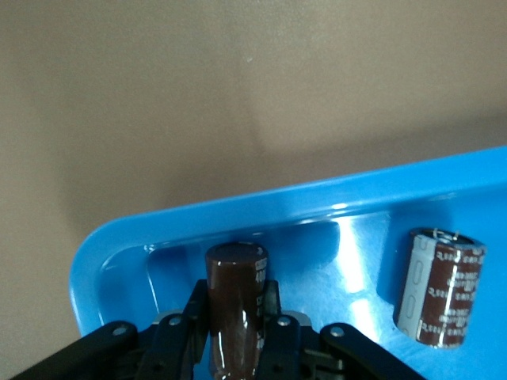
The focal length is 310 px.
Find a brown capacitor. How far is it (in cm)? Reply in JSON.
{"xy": [234, 264], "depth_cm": 12.7}
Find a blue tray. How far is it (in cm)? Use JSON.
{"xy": [333, 235], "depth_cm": 15.4}
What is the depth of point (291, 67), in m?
0.14
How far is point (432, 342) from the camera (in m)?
0.13
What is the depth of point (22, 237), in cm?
16.9
